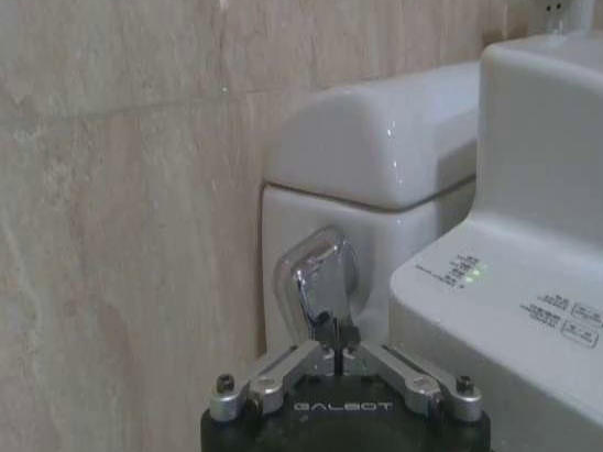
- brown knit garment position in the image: Can't see any brown knit garment
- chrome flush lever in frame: Yes
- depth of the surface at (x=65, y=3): 267 millimeters
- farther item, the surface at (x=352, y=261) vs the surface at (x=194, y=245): The surface at (x=194, y=245)
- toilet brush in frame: No
